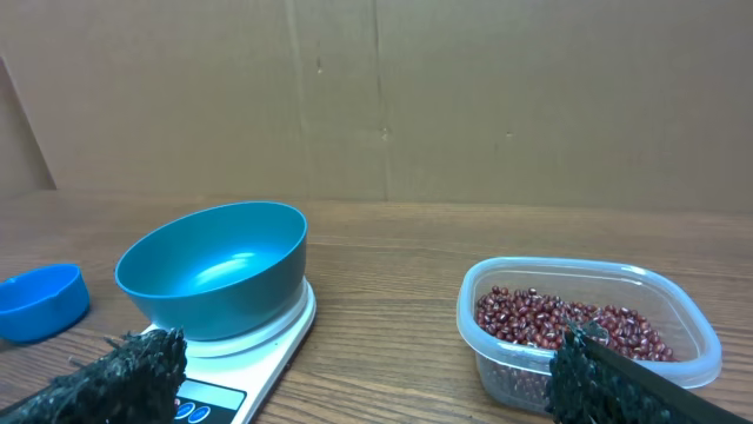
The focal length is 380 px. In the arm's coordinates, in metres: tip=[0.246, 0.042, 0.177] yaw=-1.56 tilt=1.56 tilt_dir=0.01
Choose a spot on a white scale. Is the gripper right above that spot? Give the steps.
White scale: pixel (241, 376)
Where the gripper would land: below the picture
Gap right in the picture ≈ -0.121 m
Gap up in the picture ≈ 0.149 m
Picture right, in the arm's axes = (cos(yaw), sin(yaw)) = (cos(-1.56), sin(-1.56)) = (0.011, -1.000)
Picture up, in the arm's axes = (-sin(yaw), cos(yaw)) = (1.000, 0.011)
Move = gap right × picture right + gap up × picture up = -0.121 × (0.011, -1.000) + 0.149 × (1.000, 0.011) = (0.148, 0.123) m
Goal = tip + move = (0.246, 0.042) + (0.148, 0.123) = (0.394, 0.165) m
Distance to move = √(0.148² + 0.123²) = 0.192 m
Lined up (within 0.02 m)? 0.192 ≥ 0.02, so no
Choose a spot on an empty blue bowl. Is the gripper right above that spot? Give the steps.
Empty blue bowl: pixel (217, 270)
Where the gripper would land: below the picture
Gap right in the picture ≈ -0.185 m
Gap up in the picture ≈ 0.275 m
Picture right, in the arm's axes = (cos(yaw), sin(yaw)) = (cos(-1.56), sin(-1.56)) = (0.011, -1.000)
Picture up, in the arm's axes = (-sin(yaw), cos(yaw)) = (1.000, 0.011)
Move = gap right × picture right + gap up × picture up = -0.185 × (0.011, -1.000) + 0.275 × (1.000, 0.011) = (0.273, 0.188) m
Goal = tip + move = (0.246, 0.042) + (0.273, 0.188) = (0.519, 0.230) m
Distance to move = √(0.273² + 0.188²) = 0.331 m
Lined up (within 0.02 m)? 0.331 ≥ 0.02, so no
